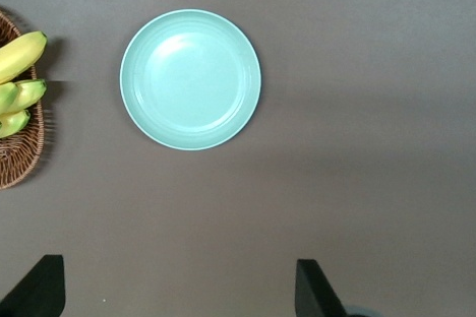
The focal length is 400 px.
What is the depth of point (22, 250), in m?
0.641
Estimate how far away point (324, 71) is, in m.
0.576
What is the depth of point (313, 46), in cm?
56.8
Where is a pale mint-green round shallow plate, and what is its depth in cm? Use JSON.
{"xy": [189, 66], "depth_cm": 57.2}
